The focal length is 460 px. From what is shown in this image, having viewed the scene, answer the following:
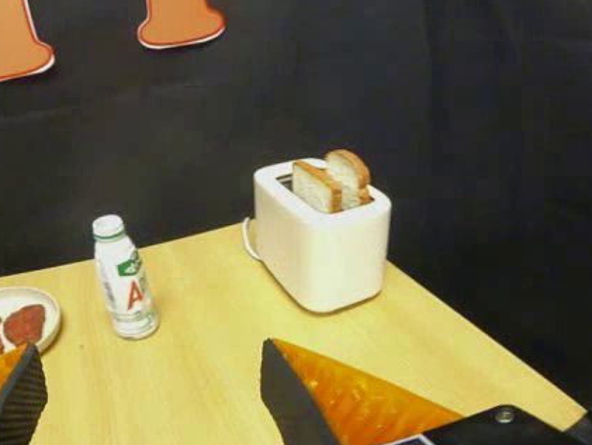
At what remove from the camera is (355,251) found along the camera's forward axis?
57.1cm

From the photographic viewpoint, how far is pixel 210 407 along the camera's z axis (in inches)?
18.71

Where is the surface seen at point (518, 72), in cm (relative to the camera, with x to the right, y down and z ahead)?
(49.1, -31.1, 82.4)

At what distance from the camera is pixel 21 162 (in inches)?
28.27

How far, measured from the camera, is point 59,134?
0.726 m

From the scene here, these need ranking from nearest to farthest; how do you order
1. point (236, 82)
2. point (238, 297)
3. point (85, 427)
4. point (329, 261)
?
1. point (85, 427)
2. point (329, 261)
3. point (238, 297)
4. point (236, 82)

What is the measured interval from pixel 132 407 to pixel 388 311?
355 millimetres

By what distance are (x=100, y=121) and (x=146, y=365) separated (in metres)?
0.502

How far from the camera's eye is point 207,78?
794mm

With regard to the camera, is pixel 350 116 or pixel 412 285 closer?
pixel 412 285

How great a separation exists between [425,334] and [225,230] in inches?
17.87

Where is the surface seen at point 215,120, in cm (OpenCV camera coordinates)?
(-15.0, -22.1, 84.0)

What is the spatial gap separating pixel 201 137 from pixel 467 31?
2.140 ft

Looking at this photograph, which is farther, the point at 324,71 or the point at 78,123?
the point at 324,71

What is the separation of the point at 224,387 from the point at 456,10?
946mm

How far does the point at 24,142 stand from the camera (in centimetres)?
70.4

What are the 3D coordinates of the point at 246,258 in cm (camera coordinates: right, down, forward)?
(-8.1, 6.9, 76.8)

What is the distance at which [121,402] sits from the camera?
47.8 centimetres

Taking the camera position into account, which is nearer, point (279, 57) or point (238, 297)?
point (238, 297)

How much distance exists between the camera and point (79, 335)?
1.929 feet

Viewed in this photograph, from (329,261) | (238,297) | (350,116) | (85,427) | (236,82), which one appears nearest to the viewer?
(85,427)

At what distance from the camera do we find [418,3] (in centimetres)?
95.0

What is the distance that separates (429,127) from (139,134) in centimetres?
69.8
